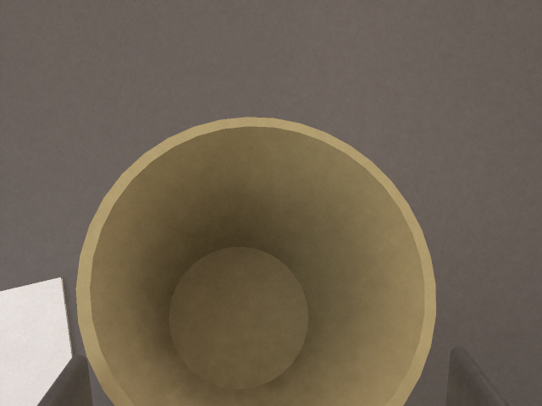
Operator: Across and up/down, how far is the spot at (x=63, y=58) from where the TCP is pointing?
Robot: left 3.8 in, up 3.1 in
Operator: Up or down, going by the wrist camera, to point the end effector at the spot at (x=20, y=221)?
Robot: up
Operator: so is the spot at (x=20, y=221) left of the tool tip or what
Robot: yep
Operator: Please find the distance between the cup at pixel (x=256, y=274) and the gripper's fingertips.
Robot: 3.7 in
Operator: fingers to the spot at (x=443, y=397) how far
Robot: 4.8 in
